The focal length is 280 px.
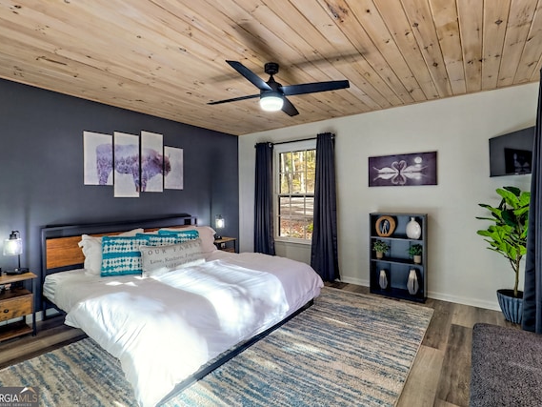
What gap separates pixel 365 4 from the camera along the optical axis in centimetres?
183

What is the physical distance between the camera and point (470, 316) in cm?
315

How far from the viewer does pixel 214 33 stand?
85.9 inches

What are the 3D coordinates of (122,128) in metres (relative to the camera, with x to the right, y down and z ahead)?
(-2.02, -1.03, 3.99)

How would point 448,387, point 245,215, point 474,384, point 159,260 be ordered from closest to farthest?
point 474,384, point 448,387, point 159,260, point 245,215

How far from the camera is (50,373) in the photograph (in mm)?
2289

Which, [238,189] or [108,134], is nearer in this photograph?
[108,134]

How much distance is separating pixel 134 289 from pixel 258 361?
4.02ft

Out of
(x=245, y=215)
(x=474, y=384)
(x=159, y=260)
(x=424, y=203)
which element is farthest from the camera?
(x=245, y=215)

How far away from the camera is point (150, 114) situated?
429 centimetres

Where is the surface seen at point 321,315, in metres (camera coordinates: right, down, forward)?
(0.58, 1.29, 3.24)

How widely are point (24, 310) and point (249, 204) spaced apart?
11.9ft

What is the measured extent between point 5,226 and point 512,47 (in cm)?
510

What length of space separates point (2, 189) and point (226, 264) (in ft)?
7.94

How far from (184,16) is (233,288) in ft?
6.95

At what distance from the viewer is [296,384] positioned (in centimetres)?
210

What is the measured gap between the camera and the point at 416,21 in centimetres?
199

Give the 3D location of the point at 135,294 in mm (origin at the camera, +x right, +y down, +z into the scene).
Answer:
(-1095, 736, 2364)

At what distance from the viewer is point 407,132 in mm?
3901

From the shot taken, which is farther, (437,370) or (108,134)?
(108,134)

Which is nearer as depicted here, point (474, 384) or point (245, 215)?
point (474, 384)

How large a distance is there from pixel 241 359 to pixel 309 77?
9.04 feet

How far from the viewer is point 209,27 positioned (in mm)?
2102
